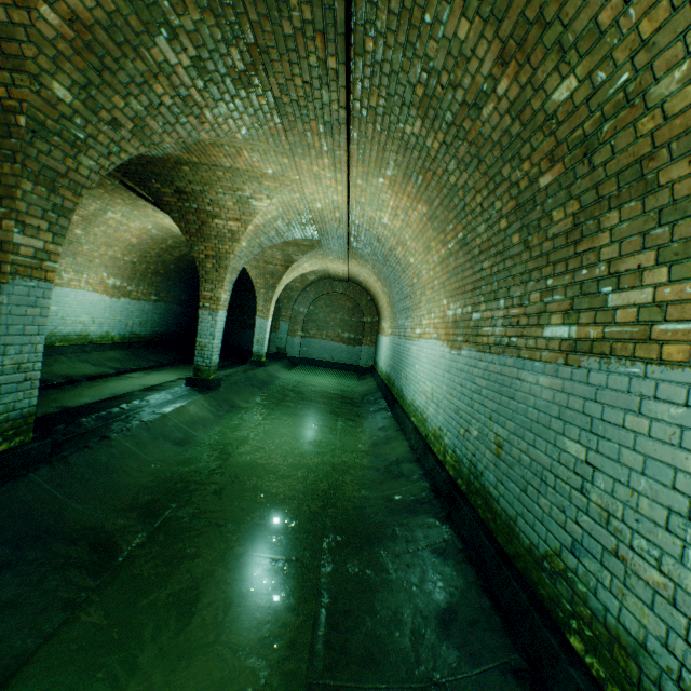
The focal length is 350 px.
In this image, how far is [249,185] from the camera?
21.3 feet

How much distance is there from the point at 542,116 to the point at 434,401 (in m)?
3.99

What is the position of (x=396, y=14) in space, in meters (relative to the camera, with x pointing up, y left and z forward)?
(2.53, -0.39, 2.64)

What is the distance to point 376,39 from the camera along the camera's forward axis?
2951mm

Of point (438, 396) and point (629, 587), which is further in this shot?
point (438, 396)

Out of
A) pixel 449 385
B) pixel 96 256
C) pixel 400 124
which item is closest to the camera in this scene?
pixel 400 124

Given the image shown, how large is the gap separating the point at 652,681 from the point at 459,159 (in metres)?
3.90

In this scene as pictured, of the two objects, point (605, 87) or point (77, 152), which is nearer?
point (605, 87)

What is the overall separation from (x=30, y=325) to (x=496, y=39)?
4574 mm

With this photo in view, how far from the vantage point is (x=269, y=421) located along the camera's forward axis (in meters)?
7.89

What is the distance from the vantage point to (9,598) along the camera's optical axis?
237 cm

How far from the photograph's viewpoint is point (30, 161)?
2.97 metres

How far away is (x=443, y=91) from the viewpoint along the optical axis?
9.87 feet

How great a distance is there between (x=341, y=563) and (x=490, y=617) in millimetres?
1345

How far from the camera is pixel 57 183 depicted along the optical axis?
3275 mm

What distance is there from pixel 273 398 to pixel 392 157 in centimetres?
696

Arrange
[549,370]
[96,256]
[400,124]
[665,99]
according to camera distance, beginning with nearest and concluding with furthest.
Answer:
[665,99] < [549,370] < [400,124] < [96,256]

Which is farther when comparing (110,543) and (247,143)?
(247,143)

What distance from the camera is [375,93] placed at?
3.59 m

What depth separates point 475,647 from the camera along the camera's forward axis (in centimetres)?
227

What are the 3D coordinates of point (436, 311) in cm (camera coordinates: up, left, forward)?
(58, -156, 592)

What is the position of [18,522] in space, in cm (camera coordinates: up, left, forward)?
(-150, 278, 294)

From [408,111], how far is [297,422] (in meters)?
6.46
